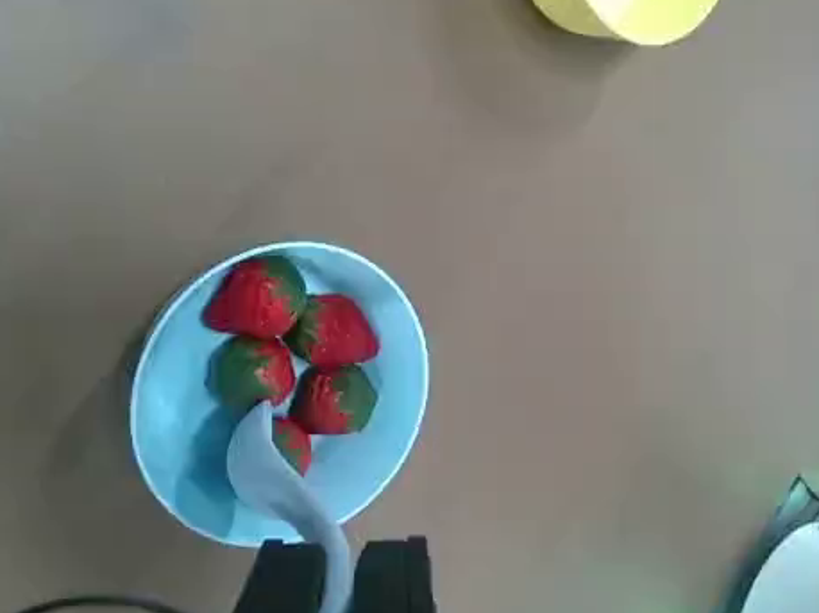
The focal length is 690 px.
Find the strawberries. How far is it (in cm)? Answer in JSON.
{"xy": [297, 349], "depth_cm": 27.6}
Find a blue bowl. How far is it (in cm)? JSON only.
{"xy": [177, 438], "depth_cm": 27.1}
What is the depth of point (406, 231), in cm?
32.3
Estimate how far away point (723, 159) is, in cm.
42.6
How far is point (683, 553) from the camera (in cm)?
50.4
